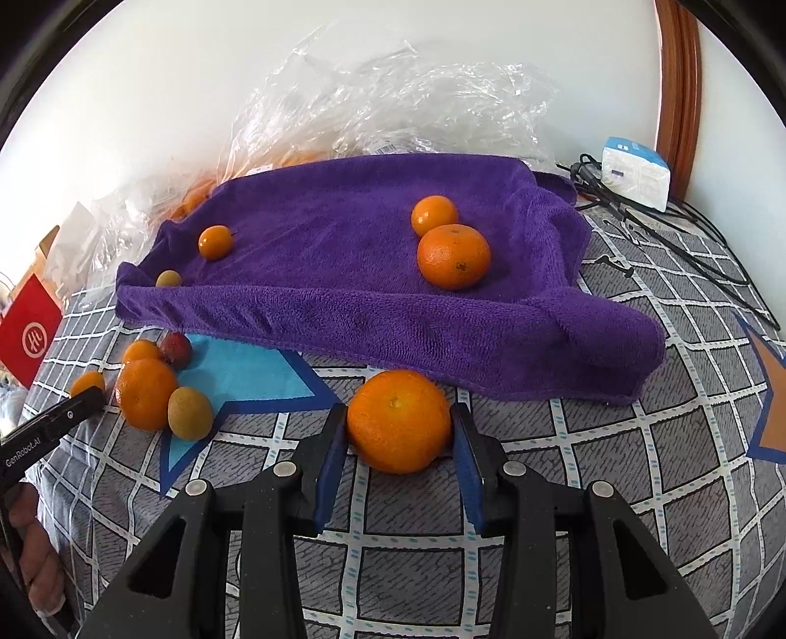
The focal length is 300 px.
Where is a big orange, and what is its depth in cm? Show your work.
Position in the image: (397, 416)
Opposite edges: (364, 460), (432, 383)
Apparent size = √((432 - 364)² + (460 - 383)²) = 103 px
Physical size ≈ 3.7 cm
Depth = focal length × physical size / apparent size = 300 × 3.7 / 103 = 10.8 cm
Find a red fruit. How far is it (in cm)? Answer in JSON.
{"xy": [176, 347], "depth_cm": 15.2}
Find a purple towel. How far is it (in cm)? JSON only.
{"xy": [320, 271], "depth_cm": 19.6}
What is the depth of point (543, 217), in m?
0.155
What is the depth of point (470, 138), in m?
0.302
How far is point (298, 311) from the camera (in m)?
0.135
